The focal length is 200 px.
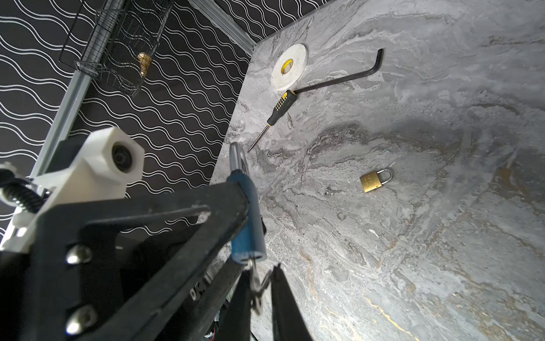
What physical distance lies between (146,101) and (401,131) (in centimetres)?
63.6

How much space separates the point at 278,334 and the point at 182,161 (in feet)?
2.201

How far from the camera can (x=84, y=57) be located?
0.443 metres

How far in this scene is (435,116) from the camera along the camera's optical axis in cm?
27.4

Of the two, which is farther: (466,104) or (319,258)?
(319,258)

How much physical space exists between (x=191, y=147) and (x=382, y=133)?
574mm

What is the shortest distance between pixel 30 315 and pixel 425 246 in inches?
12.53

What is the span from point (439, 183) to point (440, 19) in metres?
0.235

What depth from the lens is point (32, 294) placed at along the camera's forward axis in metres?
0.059

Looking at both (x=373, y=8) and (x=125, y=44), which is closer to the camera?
(x=373, y=8)

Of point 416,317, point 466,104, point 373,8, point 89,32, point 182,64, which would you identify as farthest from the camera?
point 182,64

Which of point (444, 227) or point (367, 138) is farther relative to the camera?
point (367, 138)

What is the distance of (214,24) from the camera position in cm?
67.7

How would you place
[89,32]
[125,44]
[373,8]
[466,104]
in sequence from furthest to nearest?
1. [125,44]
2. [89,32]
3. [373,8]
4. [466,104]

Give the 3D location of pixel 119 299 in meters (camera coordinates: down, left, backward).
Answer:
(0.047, 0.060, -0.075)

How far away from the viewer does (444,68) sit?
0.283 m

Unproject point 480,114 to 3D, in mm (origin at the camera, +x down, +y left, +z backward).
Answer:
(-62, -243, -244)

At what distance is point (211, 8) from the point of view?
0.640m

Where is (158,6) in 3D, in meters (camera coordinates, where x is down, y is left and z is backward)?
(-0.441, 0.330, -0.544)

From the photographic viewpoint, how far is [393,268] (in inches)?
10.21

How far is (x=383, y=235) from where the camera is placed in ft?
0.908

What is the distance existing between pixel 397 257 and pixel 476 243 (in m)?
0.076

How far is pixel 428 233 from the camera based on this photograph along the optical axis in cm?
24.6
